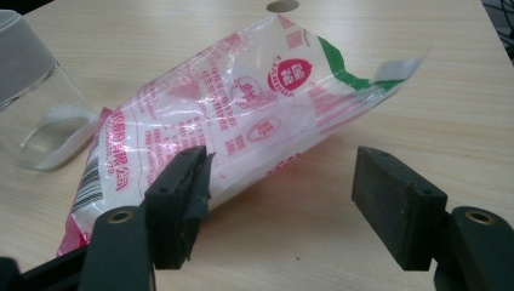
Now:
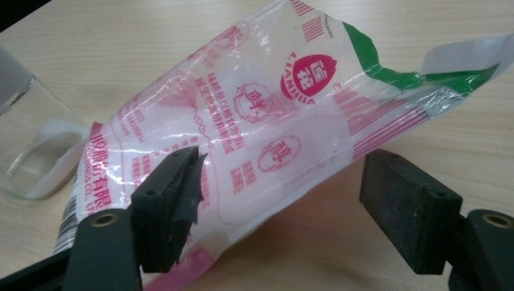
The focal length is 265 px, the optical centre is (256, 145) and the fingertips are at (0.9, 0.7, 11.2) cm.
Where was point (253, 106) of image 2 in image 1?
[246, 95]
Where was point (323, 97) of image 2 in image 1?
[300, 92]
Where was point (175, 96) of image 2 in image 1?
[184, 84]
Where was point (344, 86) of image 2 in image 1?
[317, 85]
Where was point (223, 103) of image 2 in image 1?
[222, 92]
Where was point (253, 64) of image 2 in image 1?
[248, 63]
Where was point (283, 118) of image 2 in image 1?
[269, 106]
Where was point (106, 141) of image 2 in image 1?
[123, 114]
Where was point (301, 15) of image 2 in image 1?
[285, 28]
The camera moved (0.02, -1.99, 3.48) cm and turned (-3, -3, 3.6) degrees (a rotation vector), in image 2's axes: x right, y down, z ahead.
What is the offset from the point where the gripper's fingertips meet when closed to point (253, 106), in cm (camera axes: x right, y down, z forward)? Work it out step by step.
In image 1: (246, 95)
Lens distortion: small
Corrected for the turn = (246, 95) rotated by (3, 3, -3.6) degrees = (256, 81)
Parallax in y = 81 - 106 = -25 px
Pixels from centre = 81 - 145 = -64 px
Depth = (focal length * move down - pixels from centre * move ahead) / parallax = (265 * (-1.99) - (-64) * 3.48) / (-25) = (-527.35 - (-222.72)) / (-25) = -304.63 / (-25) = 12.2 cm
Right of the camera = (x - centre x) * depth / focal length = (253 - 256) * 12.2 / 265 = -0.1 cm
Down from the camera = (y - centre y) * depth / focal length = (106 - 145) * 12.2 / 265 = -1.8 cm
Offset = (right, down, depth) - fingertips = (-0.1, -1.8, 12.2) - (0.9, 0.7, 11.2) = (-1.0, -2.5, 1.0) cm
Between the fingers? no
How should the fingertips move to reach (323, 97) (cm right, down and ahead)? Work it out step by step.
In image 1: (300, 92)
Lens distortion: small
Corrected for the turn = (300, 92) rotated by (3, 3, -3.6) degrees = (311, 74)
Parallax in y = 74 - 97 = -23 px
Pixels from centre = 74 - 145 = -71 px
Depth = (focal length * move down - pixels from centre * move ahead) / parallax = (265 * (-1.99) - (-71) * 3.48) / (-23) = (-527.35 - (-247.08)) / (-23) = -280.27 / (-23) = 12.2 cm
Right of the camera = (x - centre x) * depth / focal length = (323 - 256) * 12.2 / 265 = 3.1 cm
Down from the camera = (y - centre y) * depth / focal length = (97 - 145) * 12.2 / 265 = -2.2 cm
Offset = (right, down, depth) - fingertips = (3.1, -2.2, 12.2) - (0.9, 0.7, 11.2) = (2.2, -2.9, 1.0) cm
Between the fingers? no
